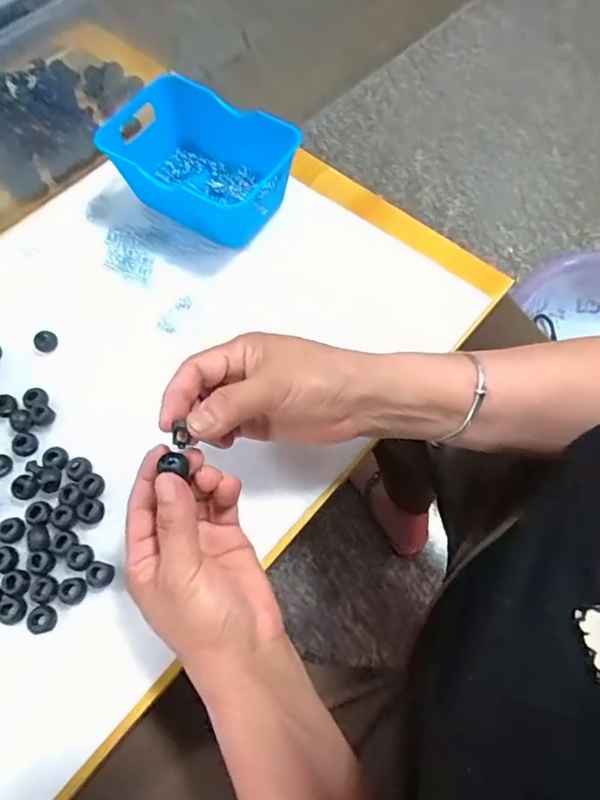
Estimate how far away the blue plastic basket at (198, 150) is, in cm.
46.8
